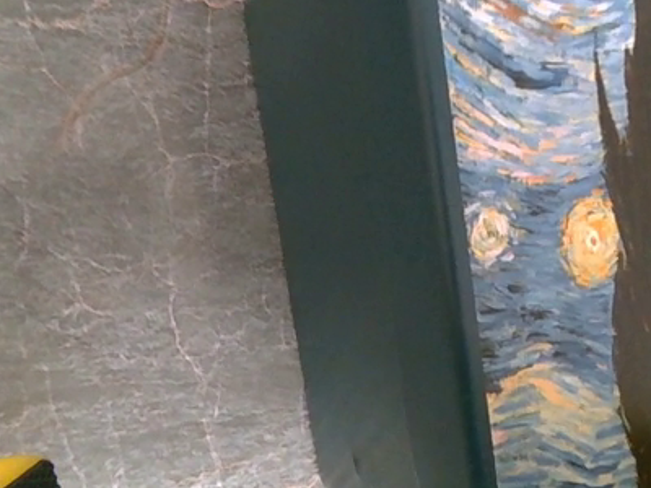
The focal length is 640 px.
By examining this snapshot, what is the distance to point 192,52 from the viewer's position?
0.436ft

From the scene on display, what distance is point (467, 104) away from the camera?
0.070m

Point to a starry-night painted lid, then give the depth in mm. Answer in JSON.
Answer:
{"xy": [638, 186], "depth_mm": 79}

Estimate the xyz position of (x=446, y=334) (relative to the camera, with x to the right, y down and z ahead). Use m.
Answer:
(0.014, 0.011, 0.074)

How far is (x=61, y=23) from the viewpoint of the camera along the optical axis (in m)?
0.124

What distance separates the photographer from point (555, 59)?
2.86 inches

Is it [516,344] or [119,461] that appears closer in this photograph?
[516,344]

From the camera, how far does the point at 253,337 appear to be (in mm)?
140

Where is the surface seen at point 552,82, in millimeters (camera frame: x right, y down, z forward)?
(26, -19, 73)

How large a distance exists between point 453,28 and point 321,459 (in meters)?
0.105

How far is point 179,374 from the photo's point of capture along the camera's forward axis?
13.5cm

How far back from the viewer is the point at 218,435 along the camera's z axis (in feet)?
0.456

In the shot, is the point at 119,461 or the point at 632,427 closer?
the point at 632,427

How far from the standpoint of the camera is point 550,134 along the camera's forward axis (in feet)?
0.241

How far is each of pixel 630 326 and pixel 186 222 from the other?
0.289 feet

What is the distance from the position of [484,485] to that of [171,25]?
0.105 m
